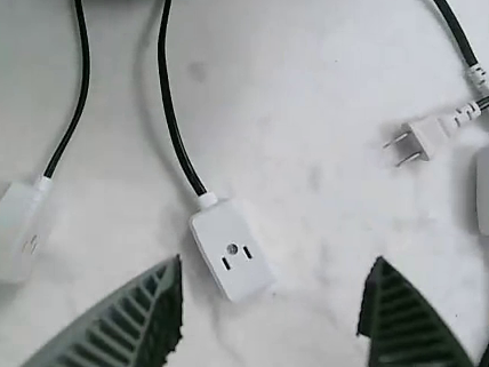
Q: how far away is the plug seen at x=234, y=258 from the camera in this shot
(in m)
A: ~0.258 m
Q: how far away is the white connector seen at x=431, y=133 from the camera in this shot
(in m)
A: ~0.270 m
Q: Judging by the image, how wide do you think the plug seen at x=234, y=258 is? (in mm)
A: ~27 mm
